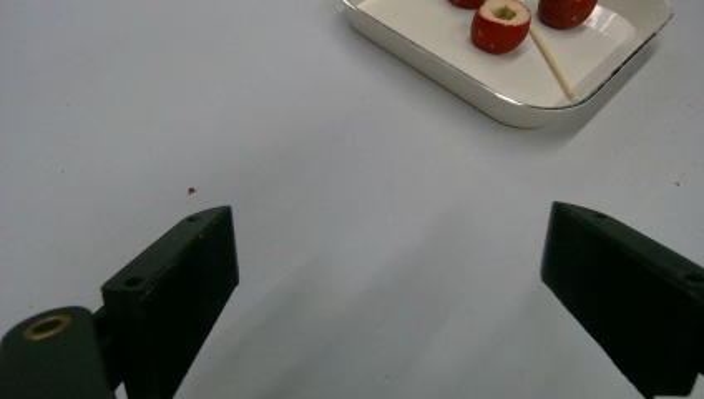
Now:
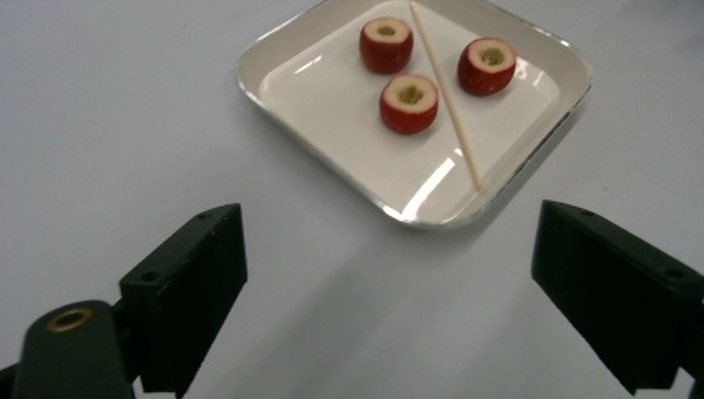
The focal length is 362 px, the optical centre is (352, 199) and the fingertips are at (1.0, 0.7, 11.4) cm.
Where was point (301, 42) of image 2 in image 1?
out of view
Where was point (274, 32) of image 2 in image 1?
out of view
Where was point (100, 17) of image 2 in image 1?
out of view
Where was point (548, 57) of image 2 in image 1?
out of view
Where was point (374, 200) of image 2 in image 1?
[483, 88]
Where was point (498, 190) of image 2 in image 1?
[586, 98]
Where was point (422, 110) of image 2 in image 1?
[518, 23]
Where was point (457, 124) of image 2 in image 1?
[542, 49]
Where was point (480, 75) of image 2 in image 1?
[565, 3]
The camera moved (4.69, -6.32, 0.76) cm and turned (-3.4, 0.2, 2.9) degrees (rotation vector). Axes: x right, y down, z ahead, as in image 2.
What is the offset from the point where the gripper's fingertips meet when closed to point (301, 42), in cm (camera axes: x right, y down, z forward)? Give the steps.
Match in image 1: out of view, so can't triangulate
Estimated depth ≈ 21.6 cm
Right of the camera = (x - centre x) × depth / focal length = (301 - 352) × 21.6 / 362 = -3.0 cm
Down from the camera = (y - centre y) × depth / focal length = (42 - 199) × 21.6 / 362 = -9.4 cm
From the fingertips = (right, down, depth) - fingertips = (-3.0, -9.4, 21.6) - (1.0, 0.7, 11.4) = (-4.0, -10.1, 10.2) cm
Is that point where the fingertips would close? no
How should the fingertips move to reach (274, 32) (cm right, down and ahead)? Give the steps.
Match in image 1: out of view, so can't triangulate
Estimated depth ≈ 20.2 cm
Right of the camera = (x - centre x) × depth / focal length = (274 - 352) × 20.2 / 362 = -4.4 cm
Down from the camera = (y - centre y) × depth / focal length = (32 - 199) × 20.2 / 362 = -9.3 cm
From the fingertips = (right, down, depth) - fingertips = (-4.4, -9.3, 20.2) - (1.0, 0.7, 11.4) = (-5.4, -10.0, 8.8) cm
Is that point where the fingertips would close? no
